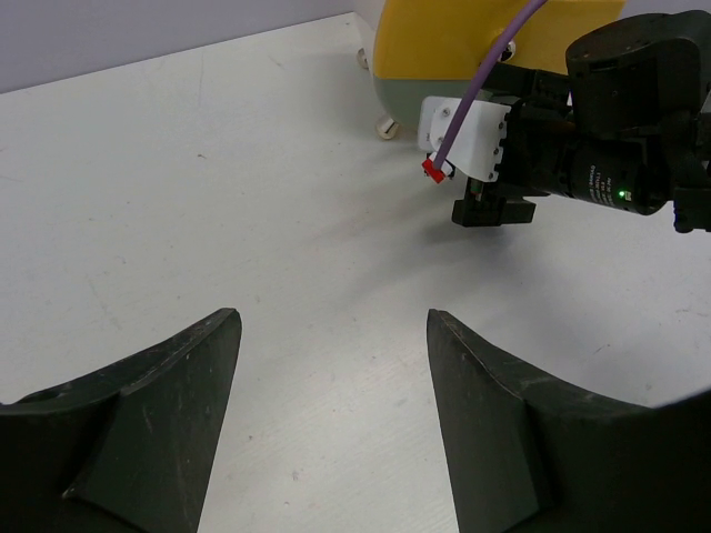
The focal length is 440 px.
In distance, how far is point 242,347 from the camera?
0.37m

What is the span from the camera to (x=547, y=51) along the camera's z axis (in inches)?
16.05

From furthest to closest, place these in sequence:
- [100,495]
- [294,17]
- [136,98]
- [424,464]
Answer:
1. [294,17]
2. [136,98]
3. [424,464]
4. [100,495]

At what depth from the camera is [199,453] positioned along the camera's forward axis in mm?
112

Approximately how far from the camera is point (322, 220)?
1.456 feet

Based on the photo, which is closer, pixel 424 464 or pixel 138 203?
pixel 424 464

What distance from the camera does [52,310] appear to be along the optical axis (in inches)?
14.46

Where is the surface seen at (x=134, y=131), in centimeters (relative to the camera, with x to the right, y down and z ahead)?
(-23.0, -15.1, 46.9)

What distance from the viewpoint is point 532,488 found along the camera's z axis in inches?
2.57

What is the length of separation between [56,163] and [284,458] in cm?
36.8

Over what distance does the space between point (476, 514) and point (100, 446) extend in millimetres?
76

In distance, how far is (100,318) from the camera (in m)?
0.37

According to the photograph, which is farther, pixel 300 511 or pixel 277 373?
pixel 277 373

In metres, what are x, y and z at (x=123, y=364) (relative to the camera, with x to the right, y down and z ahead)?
(-0.049, 0.021, 0.094)

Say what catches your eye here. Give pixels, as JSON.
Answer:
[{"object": "cylinder", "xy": [508, 51]}]

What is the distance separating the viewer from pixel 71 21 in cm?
45.5

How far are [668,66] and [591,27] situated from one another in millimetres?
204

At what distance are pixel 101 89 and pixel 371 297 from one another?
39.0cm
